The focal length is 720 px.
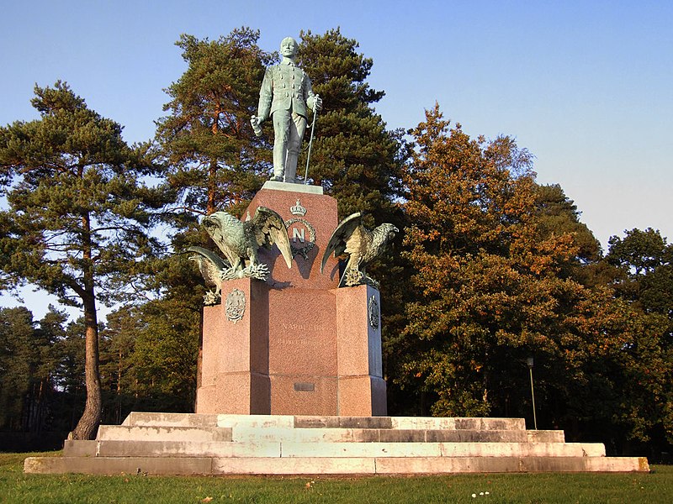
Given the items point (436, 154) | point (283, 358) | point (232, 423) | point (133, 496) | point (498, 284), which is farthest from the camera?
point (436, 154)

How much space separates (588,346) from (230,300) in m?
17.0

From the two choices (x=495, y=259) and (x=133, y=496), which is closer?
(x=133, y=496)

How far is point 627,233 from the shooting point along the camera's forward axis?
1596 inches

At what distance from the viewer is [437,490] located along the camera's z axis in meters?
7.89

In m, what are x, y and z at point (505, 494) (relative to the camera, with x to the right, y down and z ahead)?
(1.81, 2.61, 7.68)

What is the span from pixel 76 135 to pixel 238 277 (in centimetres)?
1690

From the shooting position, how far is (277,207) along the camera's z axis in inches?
529

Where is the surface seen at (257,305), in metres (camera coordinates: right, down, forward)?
(-1.32, 0.90, 12.05)

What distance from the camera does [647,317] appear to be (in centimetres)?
3148

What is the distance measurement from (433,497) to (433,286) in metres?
16.8

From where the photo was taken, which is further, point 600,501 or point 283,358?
point 283,358

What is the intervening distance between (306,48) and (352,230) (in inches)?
754

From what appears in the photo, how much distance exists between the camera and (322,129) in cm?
2762

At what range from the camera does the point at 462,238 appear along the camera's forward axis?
26.7 m

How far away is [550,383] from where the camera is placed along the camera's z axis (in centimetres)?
2644

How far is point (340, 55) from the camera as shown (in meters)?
30.2

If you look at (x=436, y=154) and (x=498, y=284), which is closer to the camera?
(x=498, y=284)

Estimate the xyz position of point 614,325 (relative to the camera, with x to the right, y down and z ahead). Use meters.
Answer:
(10.01, 2.65, 25.77)

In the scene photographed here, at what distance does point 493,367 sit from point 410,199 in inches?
281

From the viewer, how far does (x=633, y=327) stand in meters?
29.7

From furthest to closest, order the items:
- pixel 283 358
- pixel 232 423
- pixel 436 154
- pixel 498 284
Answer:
1. pixel 436 154
2. pixel 498 284
3. pixel 283 358
4. pixel 232 423

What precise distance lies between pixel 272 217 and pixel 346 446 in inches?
183
